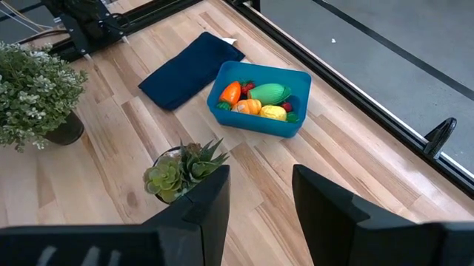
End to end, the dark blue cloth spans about 23.1 cm.
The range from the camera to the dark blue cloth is 57.0 cm.
